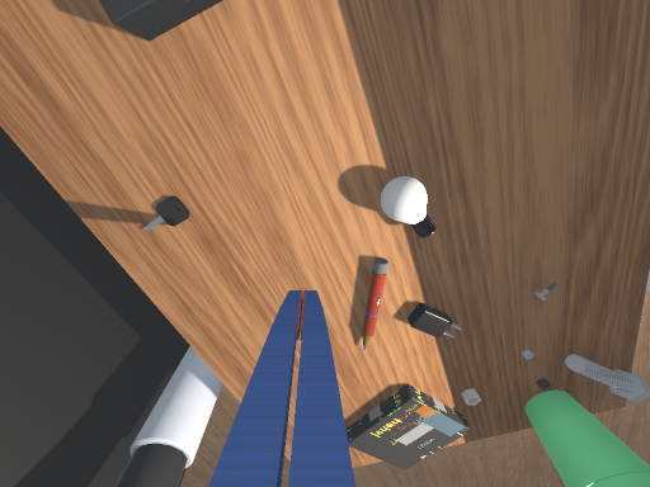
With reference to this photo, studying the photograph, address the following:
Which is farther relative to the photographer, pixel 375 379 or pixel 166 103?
pixel 375 379

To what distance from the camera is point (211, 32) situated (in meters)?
0.179

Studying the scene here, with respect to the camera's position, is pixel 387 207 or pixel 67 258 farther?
pixel 67 258

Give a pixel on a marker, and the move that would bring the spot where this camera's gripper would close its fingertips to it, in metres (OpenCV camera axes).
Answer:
[373, 298], offset (0.065, 0.023, 0.093)

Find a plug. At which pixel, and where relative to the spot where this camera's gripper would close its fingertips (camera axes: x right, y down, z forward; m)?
(431, 321), offset (0.129, 0.051, 0.106)

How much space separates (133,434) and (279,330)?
576mm

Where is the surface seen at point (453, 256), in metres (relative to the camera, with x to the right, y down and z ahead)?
(0.131, 0.014, 0.259)

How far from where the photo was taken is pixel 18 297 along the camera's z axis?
1.295 ft

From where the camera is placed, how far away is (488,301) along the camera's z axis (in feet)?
0.931

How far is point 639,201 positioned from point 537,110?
0.469 ft

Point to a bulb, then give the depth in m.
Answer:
[408,204], 0.196 m

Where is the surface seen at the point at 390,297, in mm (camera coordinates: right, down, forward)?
(72, 59, 280)

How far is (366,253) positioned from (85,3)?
278 mm

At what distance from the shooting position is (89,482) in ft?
1.306

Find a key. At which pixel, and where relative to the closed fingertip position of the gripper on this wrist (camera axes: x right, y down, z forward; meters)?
[169, 212], offset (-0.127, -0.062, 0.062)

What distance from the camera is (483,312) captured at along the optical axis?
29.1 centimetres

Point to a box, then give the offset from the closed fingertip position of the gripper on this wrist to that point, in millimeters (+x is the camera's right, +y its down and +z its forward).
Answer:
[406, 428], offset (126, 219, 180)

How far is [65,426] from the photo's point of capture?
39.4cm

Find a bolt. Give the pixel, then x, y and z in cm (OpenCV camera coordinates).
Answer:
(545, 291), at (23.4, 5.0, 27.0)

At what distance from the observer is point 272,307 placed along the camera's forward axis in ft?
0.930

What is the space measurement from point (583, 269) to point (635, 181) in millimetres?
92

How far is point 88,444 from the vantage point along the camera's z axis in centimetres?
41.2
